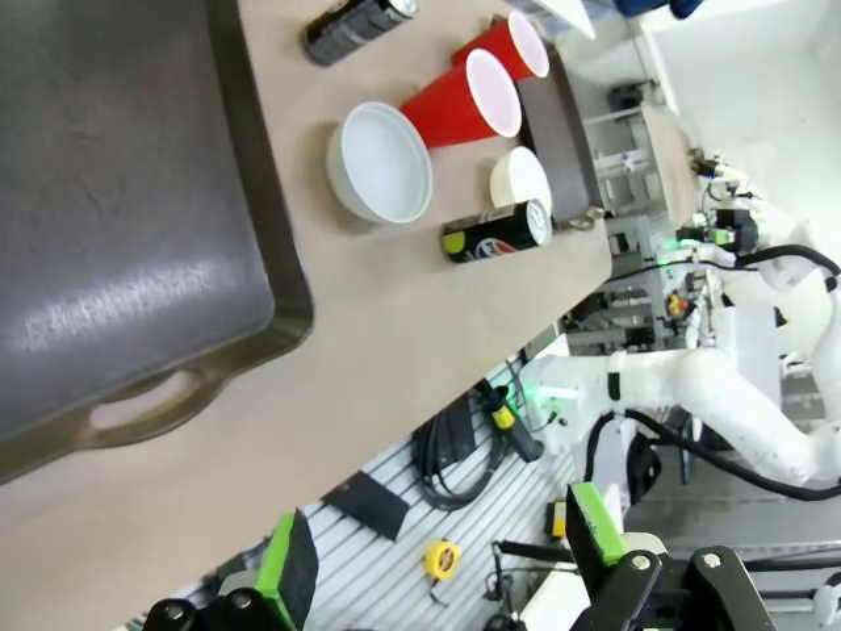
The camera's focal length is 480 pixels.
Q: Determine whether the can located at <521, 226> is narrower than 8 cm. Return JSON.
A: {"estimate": true}
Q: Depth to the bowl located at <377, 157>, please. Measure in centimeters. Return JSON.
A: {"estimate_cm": 43.5}
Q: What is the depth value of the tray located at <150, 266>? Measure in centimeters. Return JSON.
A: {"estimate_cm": 28.7}
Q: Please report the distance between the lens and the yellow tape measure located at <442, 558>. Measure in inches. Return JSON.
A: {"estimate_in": 26.5}
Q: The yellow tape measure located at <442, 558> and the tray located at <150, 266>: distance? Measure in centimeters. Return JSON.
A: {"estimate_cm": 59.7}
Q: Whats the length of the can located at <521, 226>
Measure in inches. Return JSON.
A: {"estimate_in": 4.6}
